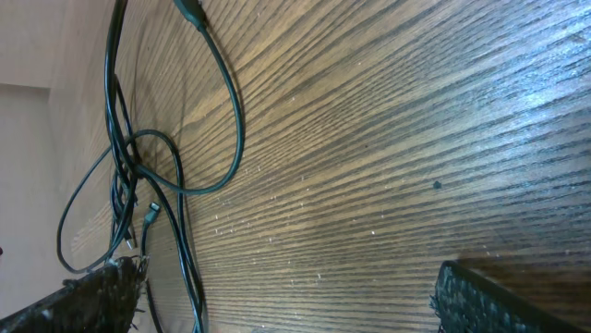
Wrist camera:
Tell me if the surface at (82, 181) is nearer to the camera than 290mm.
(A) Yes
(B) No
B
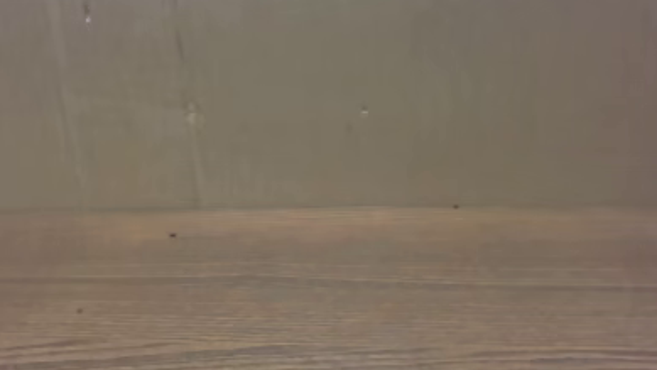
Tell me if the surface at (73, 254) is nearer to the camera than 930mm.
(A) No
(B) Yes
B
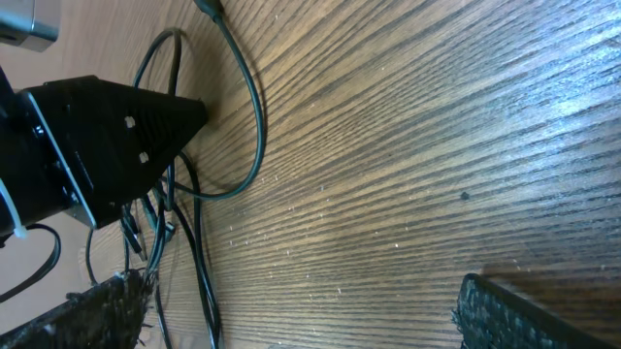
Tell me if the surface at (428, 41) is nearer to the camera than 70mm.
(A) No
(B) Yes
A
